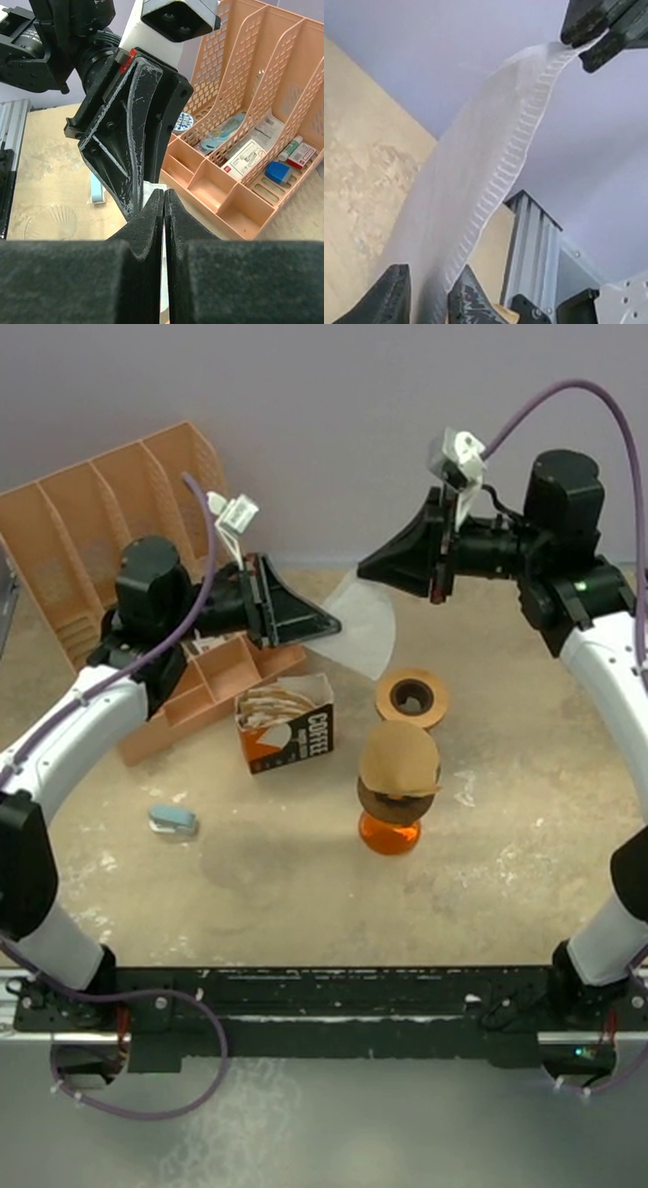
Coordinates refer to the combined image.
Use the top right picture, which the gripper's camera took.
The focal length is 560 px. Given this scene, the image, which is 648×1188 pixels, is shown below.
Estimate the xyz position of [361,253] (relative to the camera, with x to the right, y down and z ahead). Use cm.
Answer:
(-13.1, 9.6, 57.4)

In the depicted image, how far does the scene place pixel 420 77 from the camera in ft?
2.58

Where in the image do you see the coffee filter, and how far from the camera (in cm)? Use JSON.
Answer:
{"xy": [474, 156], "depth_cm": 14.0}

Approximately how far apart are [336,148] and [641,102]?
0.41 m

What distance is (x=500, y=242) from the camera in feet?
2.57

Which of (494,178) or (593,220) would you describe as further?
(593,220)

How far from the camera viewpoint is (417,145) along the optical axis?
75.0 centimetres

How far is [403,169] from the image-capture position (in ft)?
2.30

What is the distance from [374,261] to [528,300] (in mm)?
256

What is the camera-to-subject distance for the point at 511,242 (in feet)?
2.64

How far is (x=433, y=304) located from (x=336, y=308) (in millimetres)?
425

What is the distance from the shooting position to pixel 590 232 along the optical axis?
35.98 inches

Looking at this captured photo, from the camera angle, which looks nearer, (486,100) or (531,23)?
(486,100)

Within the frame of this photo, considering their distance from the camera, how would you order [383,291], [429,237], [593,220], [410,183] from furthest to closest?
[593,220]
[410,183]
[429,237]
[383,291]

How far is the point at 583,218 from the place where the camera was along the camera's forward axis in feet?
2.96

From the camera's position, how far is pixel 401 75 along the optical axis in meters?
0.79

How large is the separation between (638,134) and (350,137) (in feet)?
1.32

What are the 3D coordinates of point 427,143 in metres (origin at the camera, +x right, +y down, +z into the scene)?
(-0.082, -0.025, 0.770)
